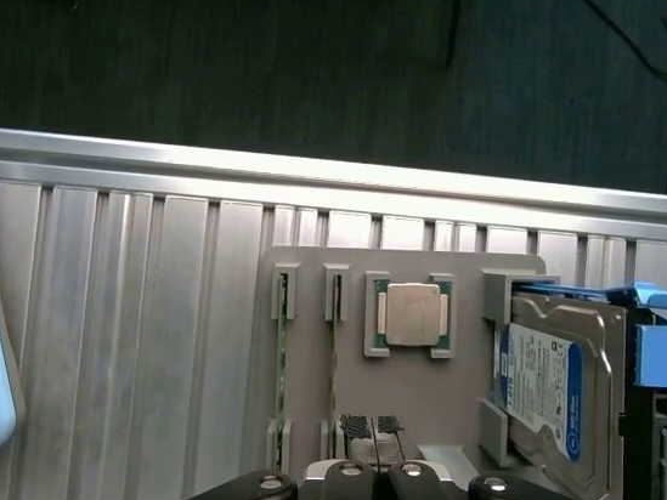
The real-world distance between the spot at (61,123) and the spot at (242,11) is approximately 513 millimeters.
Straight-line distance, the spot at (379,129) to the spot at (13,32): 909 millimeters.
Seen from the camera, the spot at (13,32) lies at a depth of 1154 millimeters.
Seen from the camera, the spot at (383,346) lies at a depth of 334 millimeters.
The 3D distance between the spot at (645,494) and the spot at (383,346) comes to 171 millimeters.
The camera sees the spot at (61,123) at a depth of 1146 millimeters.
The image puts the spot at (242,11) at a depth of 1184 millimeters.
